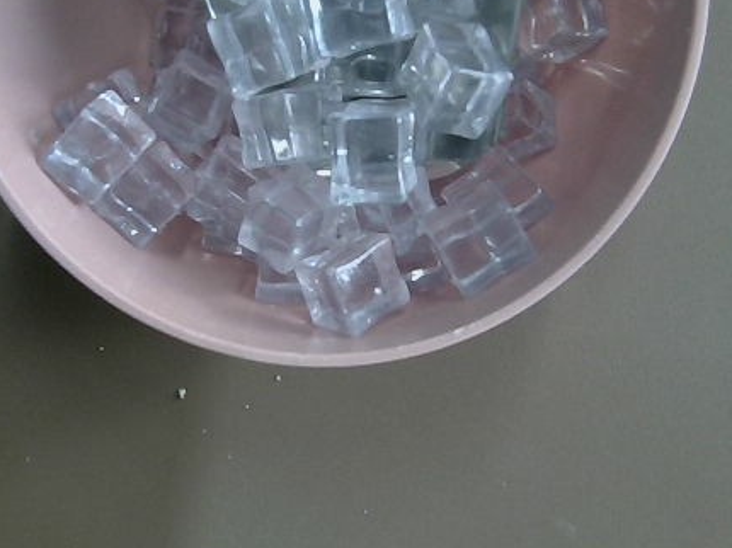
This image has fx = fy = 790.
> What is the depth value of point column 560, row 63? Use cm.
26.8cm
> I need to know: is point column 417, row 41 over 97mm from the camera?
yes
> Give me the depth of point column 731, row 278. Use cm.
31.8cm
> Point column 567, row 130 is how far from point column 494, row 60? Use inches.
2.3in
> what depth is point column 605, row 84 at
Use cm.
25.3cm
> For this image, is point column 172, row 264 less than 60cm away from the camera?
yes
